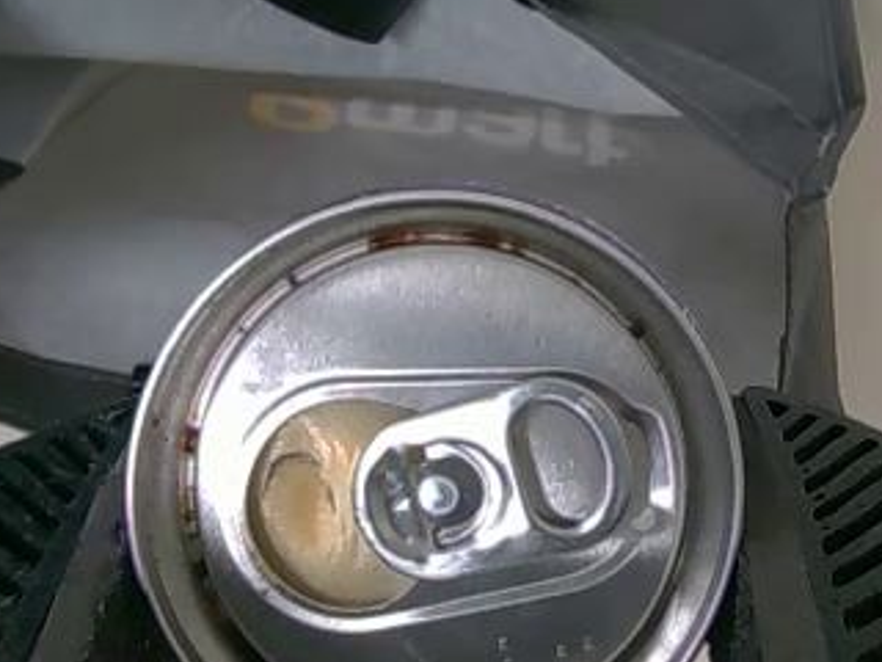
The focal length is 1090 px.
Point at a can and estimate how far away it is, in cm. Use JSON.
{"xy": [434, 470], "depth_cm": 9.6}
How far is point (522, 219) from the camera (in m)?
0.10
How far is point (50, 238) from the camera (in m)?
0.31
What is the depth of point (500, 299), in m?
0.10
